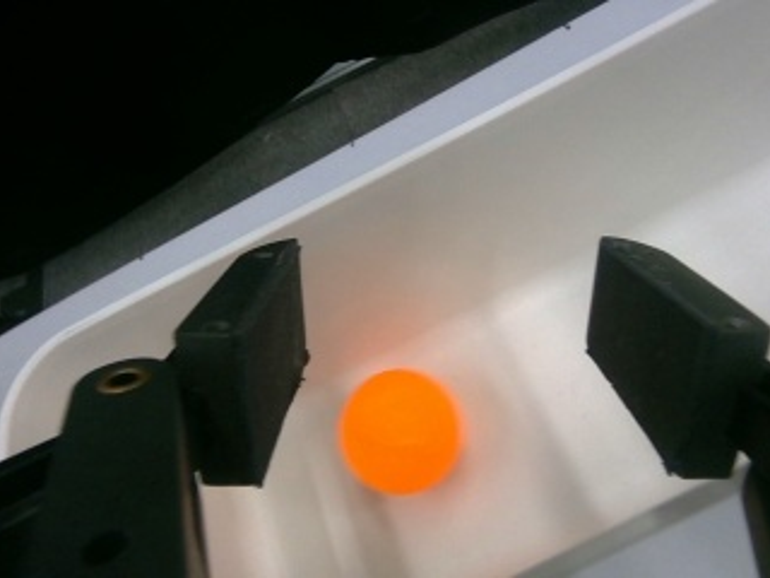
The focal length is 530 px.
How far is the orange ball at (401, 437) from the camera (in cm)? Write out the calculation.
Real size: about 4.2 cm
Edge pixels: (401, 369), (401, 494)
Size in pixels = 494 - 369 = 125 px
Depth = focal length * real size / size in pixels = 530 * 4.2 / 125 = 17.8 cm
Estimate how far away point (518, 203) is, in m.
0.162
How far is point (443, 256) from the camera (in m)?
0.171
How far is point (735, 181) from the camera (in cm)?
19.7
